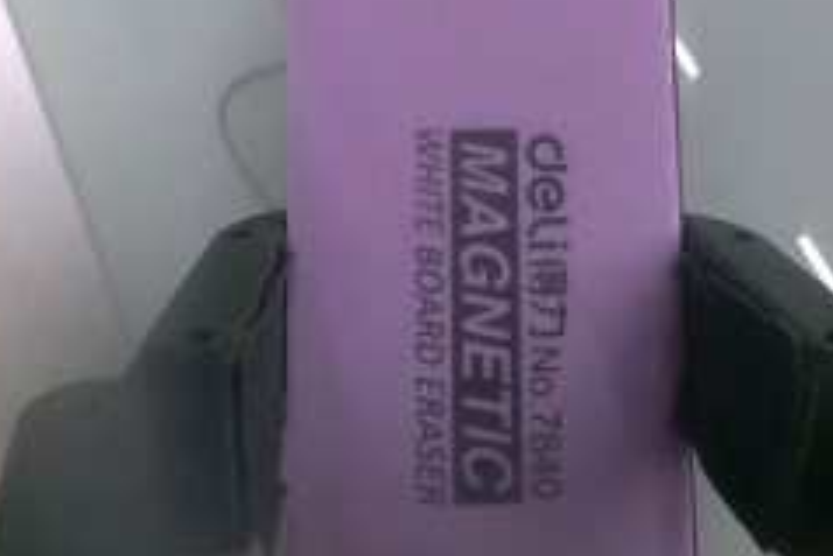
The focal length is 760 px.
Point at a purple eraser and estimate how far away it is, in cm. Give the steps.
Location: (488, 463)
Edges: (295, 267), (677, 267)
Size in pixels = 677 − 295 = 382 px
Actual size ≈ 4.1 cm
Depth = focal length × actual size / size in pixels = 760 × 4.1 / 382 = 8.2 cm
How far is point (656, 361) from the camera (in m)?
0.080
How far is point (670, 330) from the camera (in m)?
0.081
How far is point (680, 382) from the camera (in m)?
0.080
